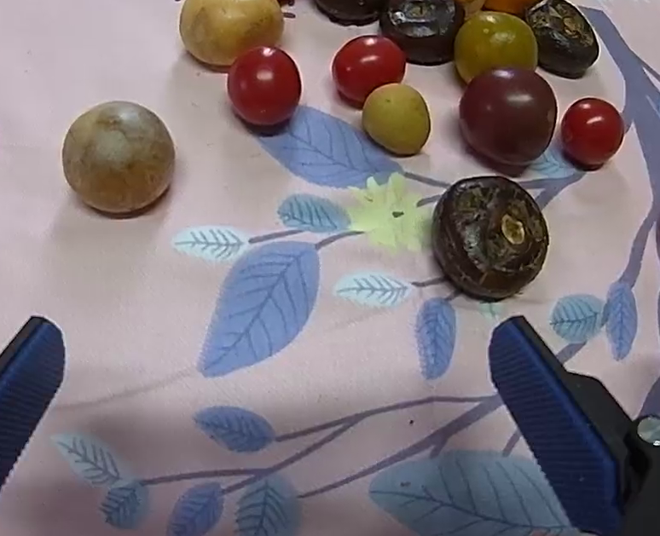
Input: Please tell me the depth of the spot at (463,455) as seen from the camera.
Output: 14.7 cm
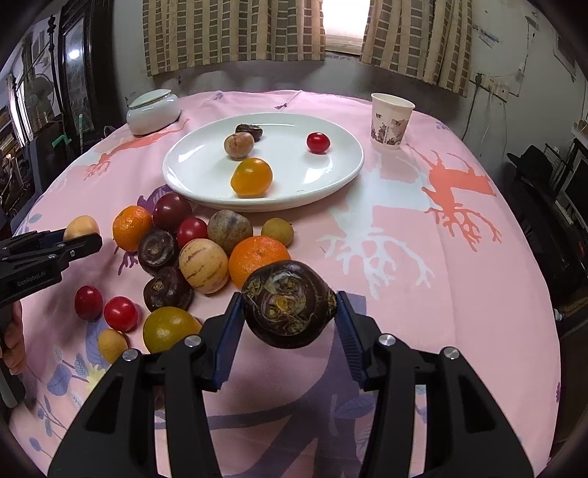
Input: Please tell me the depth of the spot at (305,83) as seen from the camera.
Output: 84.6 cm
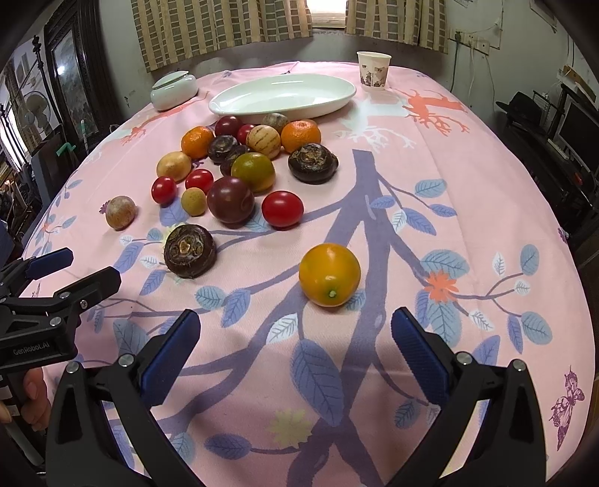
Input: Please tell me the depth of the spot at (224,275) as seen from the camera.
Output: 16.5 cm
